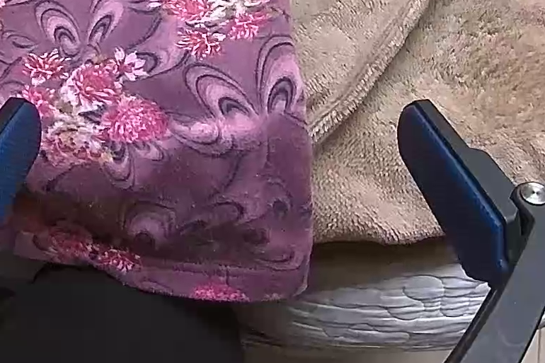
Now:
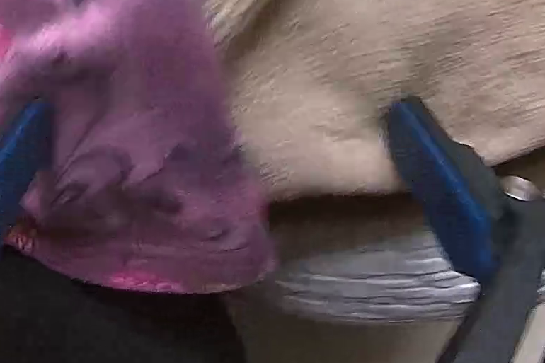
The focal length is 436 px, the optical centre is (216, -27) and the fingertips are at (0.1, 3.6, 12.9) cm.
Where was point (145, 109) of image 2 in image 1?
[261, 179]
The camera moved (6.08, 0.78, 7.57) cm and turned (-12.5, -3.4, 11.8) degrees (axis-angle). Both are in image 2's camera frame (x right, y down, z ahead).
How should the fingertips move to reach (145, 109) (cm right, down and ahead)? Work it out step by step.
Match in image 1: (261, 179)
Lens distortion: too large to triangulate
Depth ≈ 10.3 cm
Right of the camera ≈ -1.8 cm
Down from the camera ≈ 3.4 cm
From the fingertips = (right, down, depth) − fingertips = (-1.8, 3.4, 10.3) − (0.1, 3.6, 12.9) = (-1.9, -0.2, -2.6) cm
Is that point where the fingertips would close? yes
